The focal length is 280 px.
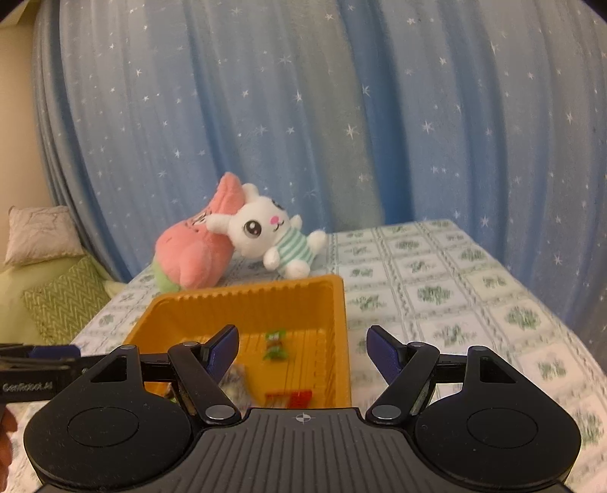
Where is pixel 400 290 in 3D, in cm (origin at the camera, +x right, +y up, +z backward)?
(14.5, -4.2, -40.2)

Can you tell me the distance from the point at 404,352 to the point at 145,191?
1.068m

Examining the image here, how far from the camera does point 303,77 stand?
0.582 meters

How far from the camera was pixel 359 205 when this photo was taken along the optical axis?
2.057 ft

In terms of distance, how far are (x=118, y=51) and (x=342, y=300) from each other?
44.90 inches

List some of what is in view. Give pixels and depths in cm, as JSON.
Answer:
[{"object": "green snack", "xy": [274, 347], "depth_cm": 32.5}, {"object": "tray", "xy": [337, 325], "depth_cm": 26.8}]

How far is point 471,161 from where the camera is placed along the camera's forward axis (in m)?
0.559

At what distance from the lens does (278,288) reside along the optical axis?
0.346m

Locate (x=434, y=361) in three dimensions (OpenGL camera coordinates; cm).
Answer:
(4.1, -3.1, -7.9)

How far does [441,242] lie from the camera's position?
1.653ft

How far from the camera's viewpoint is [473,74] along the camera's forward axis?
0.470 metres

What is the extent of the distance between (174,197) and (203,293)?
0.638m

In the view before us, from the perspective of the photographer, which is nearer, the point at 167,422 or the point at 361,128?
the point at 167,422

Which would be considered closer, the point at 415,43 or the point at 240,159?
the point at 415,43

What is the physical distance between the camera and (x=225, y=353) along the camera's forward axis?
0.351ft

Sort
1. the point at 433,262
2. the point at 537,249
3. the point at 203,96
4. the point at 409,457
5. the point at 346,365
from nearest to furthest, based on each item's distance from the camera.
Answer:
the point at 409,457 → the point at 346,365 → the point at 433,262 → the point at 537,249 → the point at 203,96

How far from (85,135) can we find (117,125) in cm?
28.8

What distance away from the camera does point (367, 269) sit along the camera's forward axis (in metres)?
0.478
